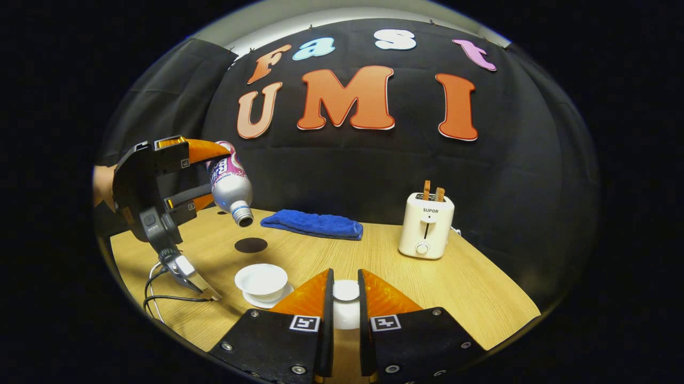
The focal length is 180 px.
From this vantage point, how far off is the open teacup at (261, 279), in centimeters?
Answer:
20.7 cm
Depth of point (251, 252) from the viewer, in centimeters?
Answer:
37.0 cm
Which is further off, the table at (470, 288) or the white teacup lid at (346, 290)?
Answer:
The table
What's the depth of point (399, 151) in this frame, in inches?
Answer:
20.6 in
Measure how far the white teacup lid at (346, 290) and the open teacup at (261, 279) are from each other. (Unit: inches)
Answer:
6.7 in
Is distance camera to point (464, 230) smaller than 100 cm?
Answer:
Yes
